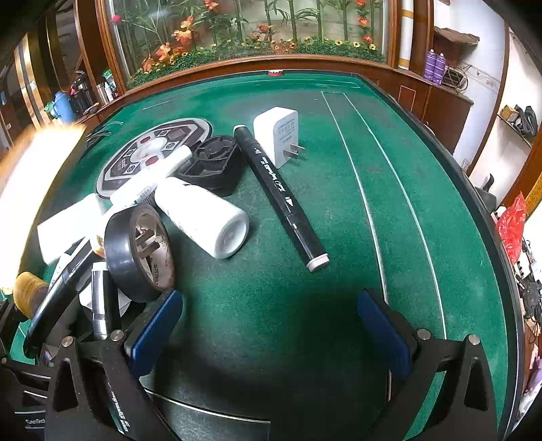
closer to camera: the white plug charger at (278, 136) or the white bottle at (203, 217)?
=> the white bottle
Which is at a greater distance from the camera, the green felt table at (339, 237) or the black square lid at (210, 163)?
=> the black square lid
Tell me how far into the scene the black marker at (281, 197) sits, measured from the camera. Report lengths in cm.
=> 13.7 cm
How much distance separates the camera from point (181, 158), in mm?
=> 155 mm
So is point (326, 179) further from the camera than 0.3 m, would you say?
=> no
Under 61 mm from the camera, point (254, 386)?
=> no
